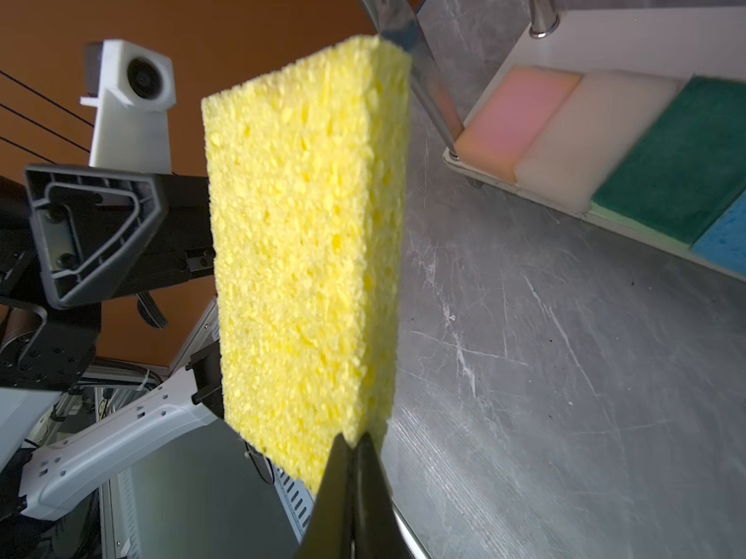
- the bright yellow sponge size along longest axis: 114mm
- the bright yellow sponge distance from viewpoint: 82mm
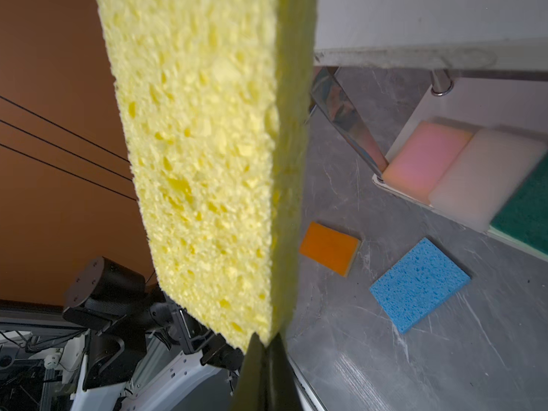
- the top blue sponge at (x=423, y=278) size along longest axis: 119mm
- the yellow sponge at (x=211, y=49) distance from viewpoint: 55mm
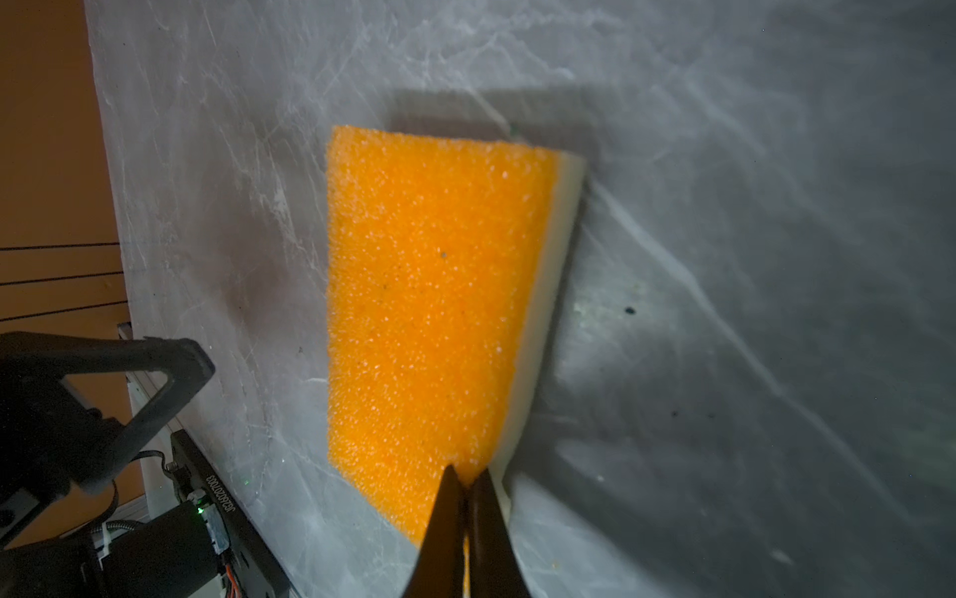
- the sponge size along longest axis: 118mm
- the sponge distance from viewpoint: 87mm
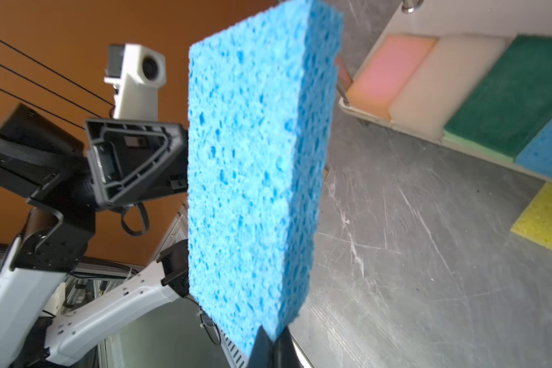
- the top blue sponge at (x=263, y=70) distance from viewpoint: 73mm
